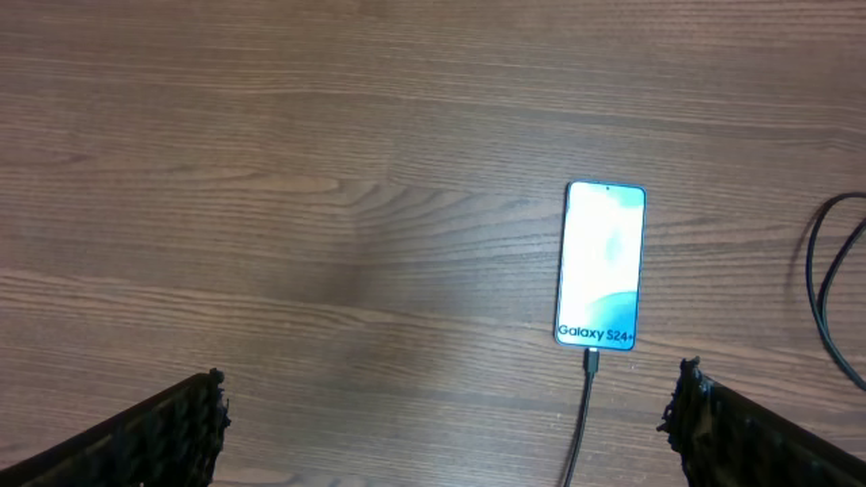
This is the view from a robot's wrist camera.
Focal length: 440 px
Input: How far does the arm still need to advance before the fingertips are even with the phone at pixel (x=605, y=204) (centimetres)?
Output: 32.5 cm.
Input: Should the TCP slide left or right to align with the phone?
Output: Right.
